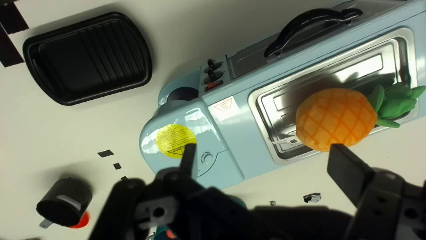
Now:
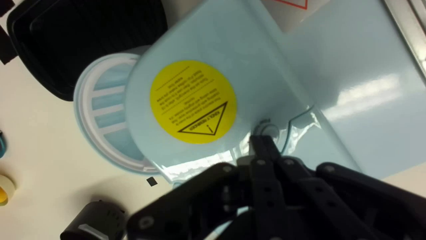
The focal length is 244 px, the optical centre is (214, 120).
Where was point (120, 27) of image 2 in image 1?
[116, 62]
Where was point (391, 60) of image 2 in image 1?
[255, 137]
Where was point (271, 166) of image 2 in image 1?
on the gripper
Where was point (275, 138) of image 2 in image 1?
[210, 160]
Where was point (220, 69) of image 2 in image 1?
[191, 130]
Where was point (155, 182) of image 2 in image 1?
[119, 167]
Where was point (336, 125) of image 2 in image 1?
[235, 156]
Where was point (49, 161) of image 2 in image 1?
[28, 144]
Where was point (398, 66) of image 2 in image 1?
[258, 139]
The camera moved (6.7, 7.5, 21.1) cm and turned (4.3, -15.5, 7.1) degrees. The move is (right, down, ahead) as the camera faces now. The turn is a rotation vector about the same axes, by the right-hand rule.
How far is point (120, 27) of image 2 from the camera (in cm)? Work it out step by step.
Match in image 1: (116, 62)
Lens distortion: small
With the camera's turn undone = (116, 62) rotated by (-4.3, 15.5, -7.1) degrees = (183, 92)
Parallax in y = 92 − 27 = 65 px
Pixels from centre = 92 − 120 = -28 px
Depth = (focal length × move down − pixels from centre × move ahead) / parallax = (244 × 7.5 − (-28) × 21.1) / 65 = (1830 − (-590.8)) / 65 = 2420.8 / 65 = 37.2 cm
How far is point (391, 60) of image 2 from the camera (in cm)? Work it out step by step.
Match in image 1: (255, 137)
Lens distortion: small
With the camera's turn undone = (255, 137) rotated by (-4.3, 15.5, -7.1) degrees = (332, 148)
Parallax in y = 148 − 60 = 88 px
Pixels from centre = 148 − 120 = 28 px
Depth = (focal length × move down − pixels from centre × move ahead) / parallax = (244 × 7.5 − 28 × 21.1) / 88 = (1830 − 590.8) / 88 = 1239.2 / 88 = 14.1 cm
